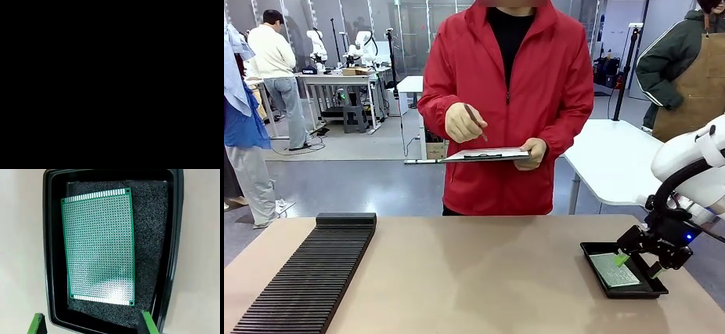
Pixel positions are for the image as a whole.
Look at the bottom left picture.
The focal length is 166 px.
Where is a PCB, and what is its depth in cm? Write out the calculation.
Position in the image: (99, 245)
Edge pixels: (95, 192), (103, 302)
Apparent size = √((103 - 95)² + (302 - 192)²) = 110 px
Physical size ≈ 12.1 cm
Depth = focal length · physical size / apparent size = 166 · 12.1 / 110 = 18.3 cm
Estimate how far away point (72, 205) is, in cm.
17.3
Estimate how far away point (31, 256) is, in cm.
23.0
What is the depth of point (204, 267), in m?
0.140
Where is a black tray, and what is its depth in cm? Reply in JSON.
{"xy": [48, 248], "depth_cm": 17.9}
